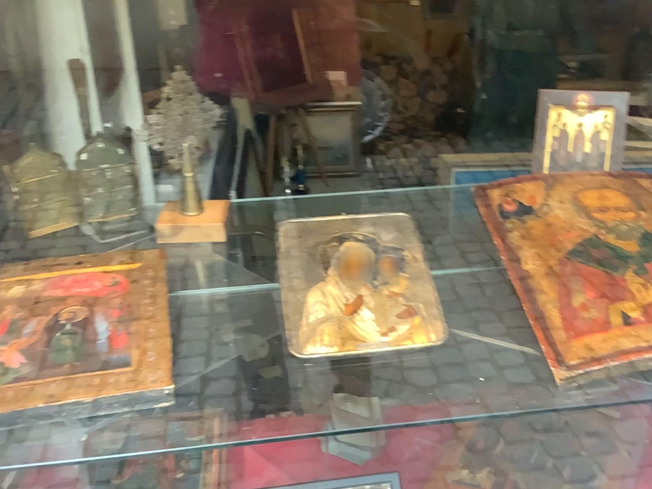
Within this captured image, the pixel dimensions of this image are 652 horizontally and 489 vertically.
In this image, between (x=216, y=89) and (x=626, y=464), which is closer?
(x=216, y=89)

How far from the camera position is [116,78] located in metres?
0.65

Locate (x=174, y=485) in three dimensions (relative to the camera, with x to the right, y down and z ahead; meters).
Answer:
(-0.19, 0.30, 0.94)

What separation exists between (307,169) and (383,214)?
92 millimetres

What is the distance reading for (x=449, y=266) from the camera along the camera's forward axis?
2.57ft

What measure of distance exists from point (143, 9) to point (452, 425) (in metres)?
0.59

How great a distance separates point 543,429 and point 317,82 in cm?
53

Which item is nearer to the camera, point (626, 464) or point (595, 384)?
point (595, 384)

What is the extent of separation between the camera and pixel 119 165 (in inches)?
27.0

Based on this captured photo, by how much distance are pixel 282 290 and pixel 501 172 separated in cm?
26

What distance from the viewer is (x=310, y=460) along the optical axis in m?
0.88

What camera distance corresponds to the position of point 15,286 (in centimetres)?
104

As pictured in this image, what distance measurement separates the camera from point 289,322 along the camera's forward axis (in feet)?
2.68

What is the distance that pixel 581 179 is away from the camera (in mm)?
762

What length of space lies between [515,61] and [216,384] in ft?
1.64

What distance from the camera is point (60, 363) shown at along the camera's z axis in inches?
36.9

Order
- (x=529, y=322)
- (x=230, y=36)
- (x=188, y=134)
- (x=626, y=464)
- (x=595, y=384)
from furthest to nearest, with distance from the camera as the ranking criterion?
(x=626, y=464) > (x=595, y=384) > (x=529, y=322) > (x=188, y=134) > (x=230, y=36)

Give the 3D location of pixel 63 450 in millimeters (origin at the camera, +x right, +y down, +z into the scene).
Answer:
(-301, 237, 859)

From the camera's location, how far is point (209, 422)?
2.87ft

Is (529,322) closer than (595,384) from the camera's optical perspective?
Yes

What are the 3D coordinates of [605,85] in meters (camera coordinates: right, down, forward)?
(0.27, -0.15, 0.71)

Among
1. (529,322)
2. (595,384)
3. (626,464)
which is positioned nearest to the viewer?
(529,322)

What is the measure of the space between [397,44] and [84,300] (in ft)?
1.96
